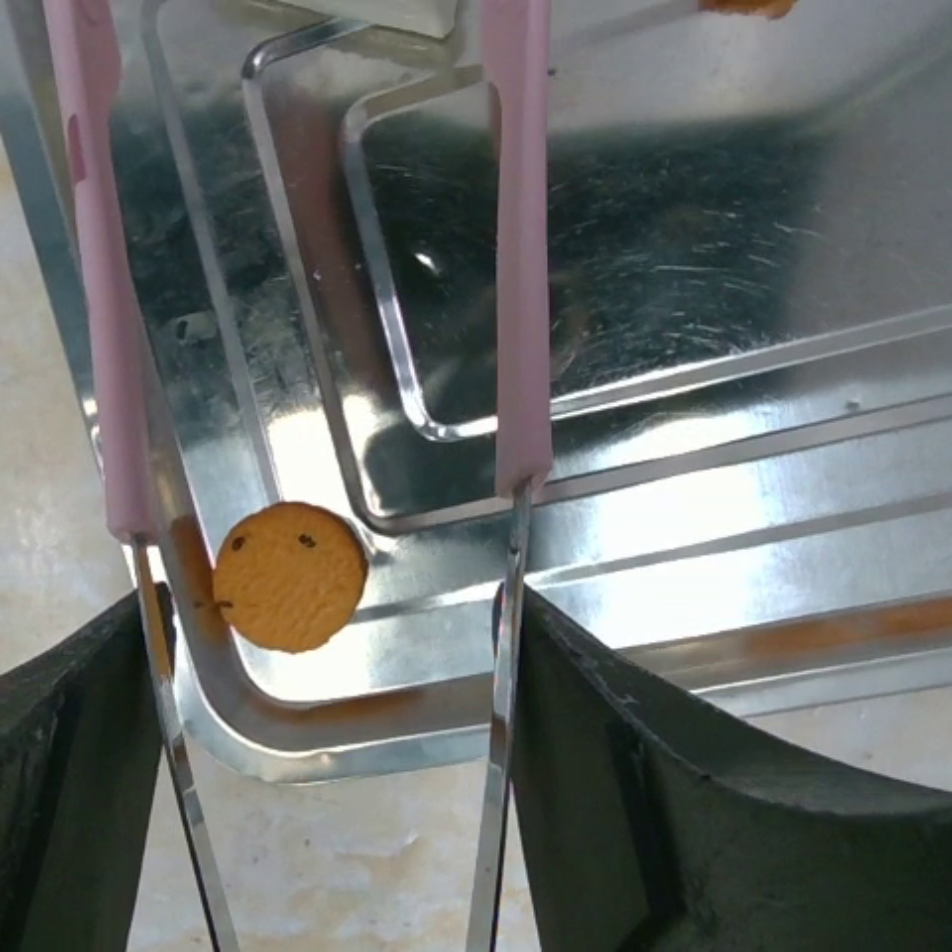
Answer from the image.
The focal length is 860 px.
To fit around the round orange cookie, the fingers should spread 45 millimetres.
